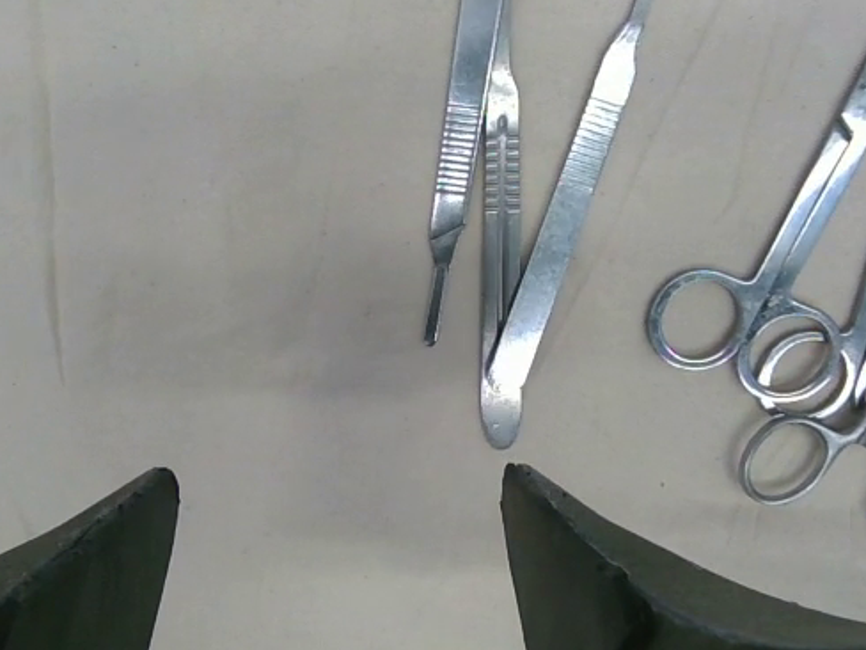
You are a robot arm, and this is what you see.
So is the thin metal instrument located at 570,203 left of the fingers, or right of them?
right

Estimate the distance between the camera and the thin metal instrument located at 570,203. Give it in inches. Leave out the unit.
7.3

